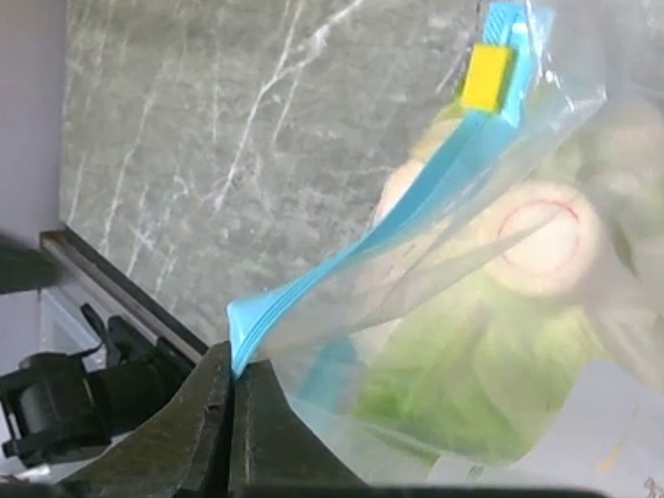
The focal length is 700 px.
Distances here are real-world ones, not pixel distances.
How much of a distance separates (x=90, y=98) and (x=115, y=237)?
14.6 centimetres

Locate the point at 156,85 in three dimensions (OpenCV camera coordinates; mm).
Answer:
(-153, -141, 594)

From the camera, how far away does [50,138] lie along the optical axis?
0.774 m

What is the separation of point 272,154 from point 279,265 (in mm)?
79

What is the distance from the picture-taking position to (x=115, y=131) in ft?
2.166

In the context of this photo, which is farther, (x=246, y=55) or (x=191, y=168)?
(x=191, y=168)

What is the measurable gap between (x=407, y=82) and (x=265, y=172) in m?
0.140

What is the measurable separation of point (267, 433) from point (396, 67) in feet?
1.113

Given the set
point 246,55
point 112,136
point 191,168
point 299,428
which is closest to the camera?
point 299,428

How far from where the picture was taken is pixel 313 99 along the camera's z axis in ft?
1.494

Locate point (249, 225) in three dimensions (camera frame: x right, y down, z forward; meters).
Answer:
(-0.062, -0.018, 0.519)

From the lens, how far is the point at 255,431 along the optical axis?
93mm

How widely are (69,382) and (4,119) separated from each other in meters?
0.344

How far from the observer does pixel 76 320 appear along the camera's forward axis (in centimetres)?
76.4

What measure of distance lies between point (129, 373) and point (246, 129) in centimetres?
24.8

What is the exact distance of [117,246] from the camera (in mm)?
685

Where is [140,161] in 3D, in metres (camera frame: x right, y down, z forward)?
(-0.178, -0.081, 0.631)

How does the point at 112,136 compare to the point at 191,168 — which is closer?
the point at 191,168

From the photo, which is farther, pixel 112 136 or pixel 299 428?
pixel 112 136

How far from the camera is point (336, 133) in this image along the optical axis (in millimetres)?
443

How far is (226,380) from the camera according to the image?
0.118 m

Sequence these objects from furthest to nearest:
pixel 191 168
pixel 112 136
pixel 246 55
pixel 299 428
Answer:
1. pixel 112 136
2. pixel 191 168
3. pixel 246 55
4. pixel 299 428

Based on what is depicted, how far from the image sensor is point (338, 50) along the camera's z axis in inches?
17.11
